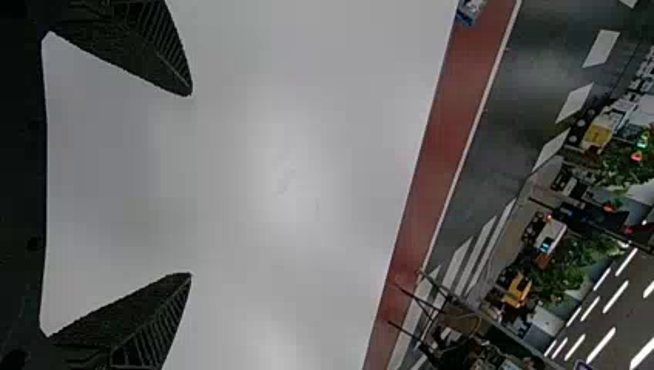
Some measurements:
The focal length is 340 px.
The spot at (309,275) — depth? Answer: 0.451 m from the camera.
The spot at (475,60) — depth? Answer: 2.443 m from the camera.
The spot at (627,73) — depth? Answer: 7.971 m from the camera.
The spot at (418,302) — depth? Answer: 3.692 m from the camera.
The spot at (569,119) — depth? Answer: 6.383 m from the camera.
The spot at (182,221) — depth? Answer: 0.271 m from the camera.
